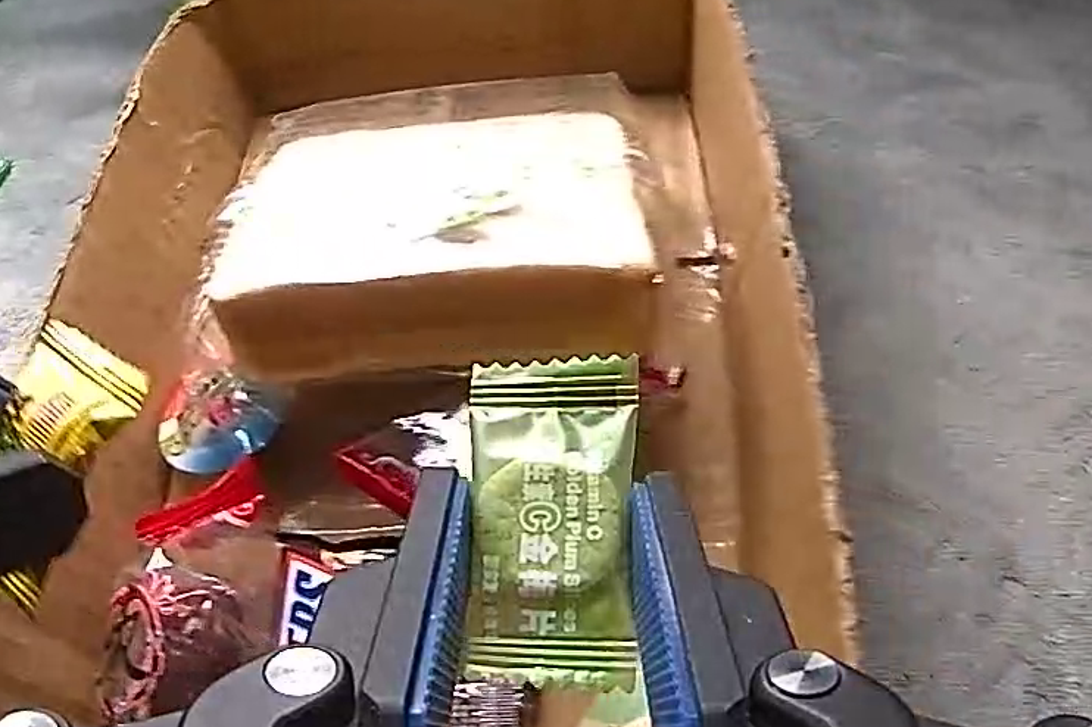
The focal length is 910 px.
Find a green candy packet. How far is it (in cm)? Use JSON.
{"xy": [548, 517], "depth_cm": 12.0}
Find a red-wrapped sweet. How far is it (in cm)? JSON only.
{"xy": [196, 512], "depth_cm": 19.8}
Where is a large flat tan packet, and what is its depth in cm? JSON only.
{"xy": [440, 237], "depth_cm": 21.0}
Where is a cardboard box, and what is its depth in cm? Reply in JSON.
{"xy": [793, 281], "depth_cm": 18.6}
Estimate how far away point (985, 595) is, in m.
0.200
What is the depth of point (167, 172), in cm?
25.6
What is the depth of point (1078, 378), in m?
0.234
